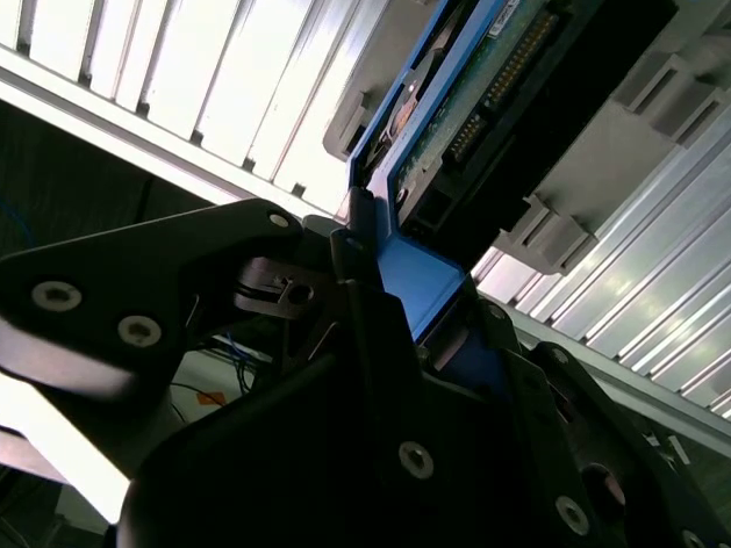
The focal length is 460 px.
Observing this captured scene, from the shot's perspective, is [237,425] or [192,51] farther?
[192,51]

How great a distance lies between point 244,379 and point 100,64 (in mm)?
1145

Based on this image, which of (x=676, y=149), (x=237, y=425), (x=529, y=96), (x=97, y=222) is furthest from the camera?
(x=97, y=222)

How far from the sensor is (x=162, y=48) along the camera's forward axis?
294 millimetres

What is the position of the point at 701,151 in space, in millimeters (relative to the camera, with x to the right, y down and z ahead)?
(232, -85, 315)

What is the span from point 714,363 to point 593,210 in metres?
0.211

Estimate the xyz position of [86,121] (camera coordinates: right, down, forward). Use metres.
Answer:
(-0.196, -0.107, 0.318)

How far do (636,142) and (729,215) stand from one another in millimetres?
103

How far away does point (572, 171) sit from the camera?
0.318 metres

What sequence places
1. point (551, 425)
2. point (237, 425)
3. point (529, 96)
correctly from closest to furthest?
point (237, 425) → point (551, 425) → point (529, 96)

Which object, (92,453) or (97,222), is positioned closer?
(92,453)

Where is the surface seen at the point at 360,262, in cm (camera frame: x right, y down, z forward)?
(-0.1, -0.3, 11.1)

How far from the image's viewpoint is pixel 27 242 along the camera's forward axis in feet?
4.343

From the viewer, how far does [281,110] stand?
0.312 metres

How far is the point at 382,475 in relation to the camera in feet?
0.206

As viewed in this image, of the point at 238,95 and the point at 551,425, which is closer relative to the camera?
the point at 551,425

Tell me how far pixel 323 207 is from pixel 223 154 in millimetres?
81

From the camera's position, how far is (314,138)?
321 mm

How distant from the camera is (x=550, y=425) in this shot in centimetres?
8.6

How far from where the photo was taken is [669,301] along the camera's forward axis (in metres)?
0.379

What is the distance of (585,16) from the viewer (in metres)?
0.100

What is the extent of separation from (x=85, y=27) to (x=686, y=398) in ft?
1.895

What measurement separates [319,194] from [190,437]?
0.958 feet
